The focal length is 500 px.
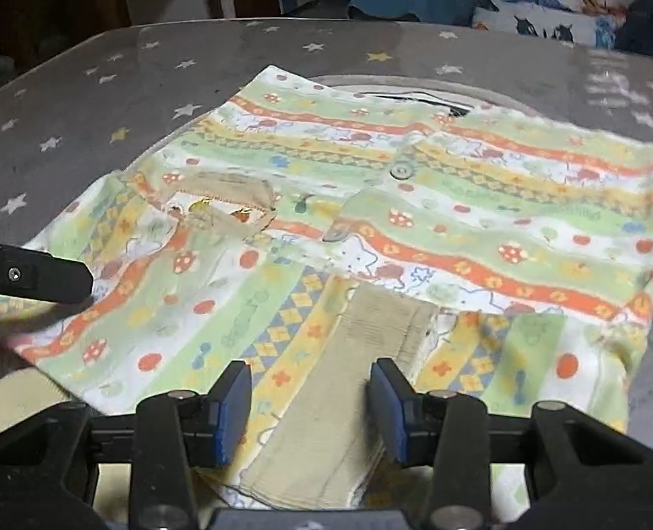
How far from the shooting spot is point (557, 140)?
30.6 cm

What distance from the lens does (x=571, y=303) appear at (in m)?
0.199

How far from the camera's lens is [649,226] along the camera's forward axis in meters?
0.219

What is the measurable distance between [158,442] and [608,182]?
0.284 metres

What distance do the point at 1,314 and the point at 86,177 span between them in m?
0.159

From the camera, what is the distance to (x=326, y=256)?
0.234 m

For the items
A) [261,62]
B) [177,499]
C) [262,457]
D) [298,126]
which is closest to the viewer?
[177,499]

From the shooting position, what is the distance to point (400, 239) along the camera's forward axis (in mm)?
250

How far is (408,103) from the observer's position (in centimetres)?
36.5

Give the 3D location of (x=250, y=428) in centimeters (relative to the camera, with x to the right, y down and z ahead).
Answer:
(-2.5, 5.5, 16.3)

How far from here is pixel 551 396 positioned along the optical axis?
154mm

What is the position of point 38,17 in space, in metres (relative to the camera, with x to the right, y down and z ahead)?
(-2.280, -1.970, 3.150)

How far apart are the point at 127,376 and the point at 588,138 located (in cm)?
30.9

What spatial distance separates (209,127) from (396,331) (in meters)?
0.239

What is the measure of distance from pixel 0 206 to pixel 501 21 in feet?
5.254

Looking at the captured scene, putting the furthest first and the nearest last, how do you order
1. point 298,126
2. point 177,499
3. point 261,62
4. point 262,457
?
point 261,62 > point 298,126 > point 262,457 > point 177,499

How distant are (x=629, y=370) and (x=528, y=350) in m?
0.042

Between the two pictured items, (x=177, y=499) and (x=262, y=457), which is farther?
(x=262, y=457)

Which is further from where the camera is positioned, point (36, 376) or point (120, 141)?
point (120, 141)

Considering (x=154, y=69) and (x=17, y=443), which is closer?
(x=17, y=443)

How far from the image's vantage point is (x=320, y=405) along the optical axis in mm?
170

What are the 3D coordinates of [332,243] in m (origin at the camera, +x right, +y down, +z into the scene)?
(0.003, -0.010, 0.241)

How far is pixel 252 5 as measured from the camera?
2.313m
